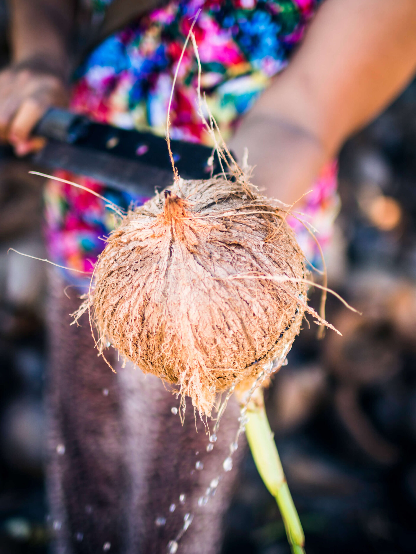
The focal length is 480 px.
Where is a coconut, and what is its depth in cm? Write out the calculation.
Location: (201, 287)
Edge pixels: (141, 368), (264, 197)
Size in the image = √((264 − 141)² + (368 − 197)²) = 211 px
Real size ≈ 11.5 cm
Depth = focal length × real size ÷ size in the image = 480 × 11.5 ÷ 211 = 26.2 cm
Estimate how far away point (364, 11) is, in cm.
31.9
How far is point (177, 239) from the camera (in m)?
0.254
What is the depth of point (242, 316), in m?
0.253
